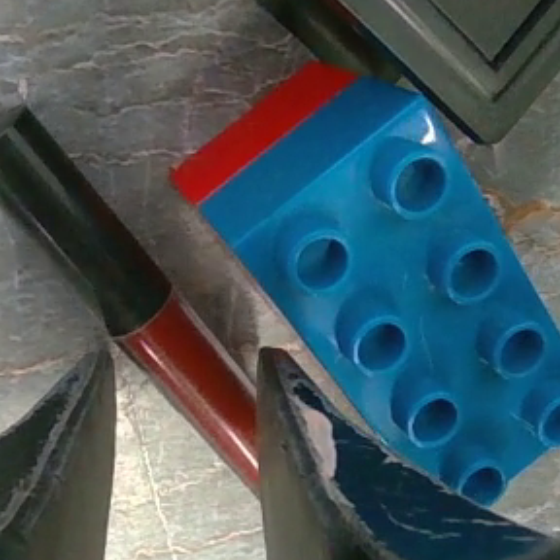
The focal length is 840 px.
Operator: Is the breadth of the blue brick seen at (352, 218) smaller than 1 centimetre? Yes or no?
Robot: no
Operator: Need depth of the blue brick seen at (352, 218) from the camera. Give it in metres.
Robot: roughly 0.115 metres
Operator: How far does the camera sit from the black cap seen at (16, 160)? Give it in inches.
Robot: roughly 5.0 inches
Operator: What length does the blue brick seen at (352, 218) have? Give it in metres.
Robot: roughly 0.065 metres
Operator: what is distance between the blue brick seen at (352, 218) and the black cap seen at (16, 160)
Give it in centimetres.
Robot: roughly 5.1 centimetres
